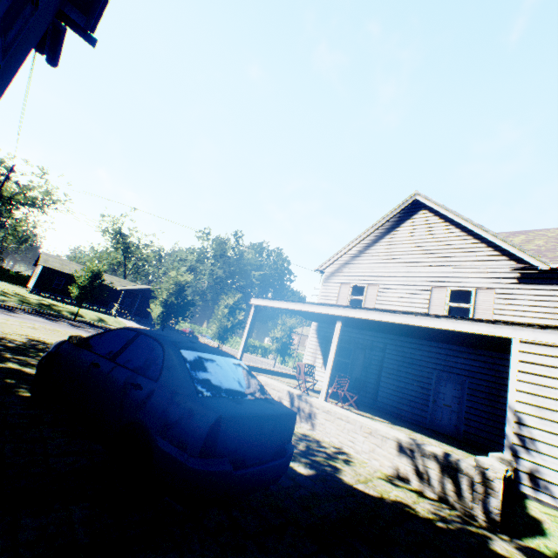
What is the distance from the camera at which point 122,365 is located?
3.70 m

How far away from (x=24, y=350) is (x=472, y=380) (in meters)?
14.9

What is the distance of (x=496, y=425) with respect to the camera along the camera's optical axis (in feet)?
32.7

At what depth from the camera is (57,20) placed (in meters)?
5.92

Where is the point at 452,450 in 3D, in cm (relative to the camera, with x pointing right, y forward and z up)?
(494, 796, -489)

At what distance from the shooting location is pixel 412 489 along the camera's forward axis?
18.0 ft

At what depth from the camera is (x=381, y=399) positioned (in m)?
12.9

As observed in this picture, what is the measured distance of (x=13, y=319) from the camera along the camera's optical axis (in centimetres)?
1809

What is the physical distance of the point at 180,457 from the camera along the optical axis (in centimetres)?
260

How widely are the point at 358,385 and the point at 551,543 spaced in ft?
24.8

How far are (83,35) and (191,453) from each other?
873cm

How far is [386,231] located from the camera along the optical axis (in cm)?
1595

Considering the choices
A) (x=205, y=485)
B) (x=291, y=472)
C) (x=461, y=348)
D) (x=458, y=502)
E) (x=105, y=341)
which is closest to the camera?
(x=205, y=485)

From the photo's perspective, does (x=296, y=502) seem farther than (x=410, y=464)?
No

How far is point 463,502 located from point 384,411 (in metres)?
7.85

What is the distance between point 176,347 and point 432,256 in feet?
44.4

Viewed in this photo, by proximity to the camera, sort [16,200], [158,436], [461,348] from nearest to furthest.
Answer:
[158,436], [461,348], [16,200]

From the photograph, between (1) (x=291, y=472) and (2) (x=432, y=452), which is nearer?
(1) (x=291, y=472)

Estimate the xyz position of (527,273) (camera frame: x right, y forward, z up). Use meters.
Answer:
(9.72, 10.90, 0.22)

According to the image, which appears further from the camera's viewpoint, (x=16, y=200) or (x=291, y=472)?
(x=16, y=200)

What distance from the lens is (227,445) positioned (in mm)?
2748

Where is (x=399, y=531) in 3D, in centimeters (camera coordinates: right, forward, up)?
(164, 378, -342)

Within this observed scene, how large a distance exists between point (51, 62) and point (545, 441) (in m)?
14.2
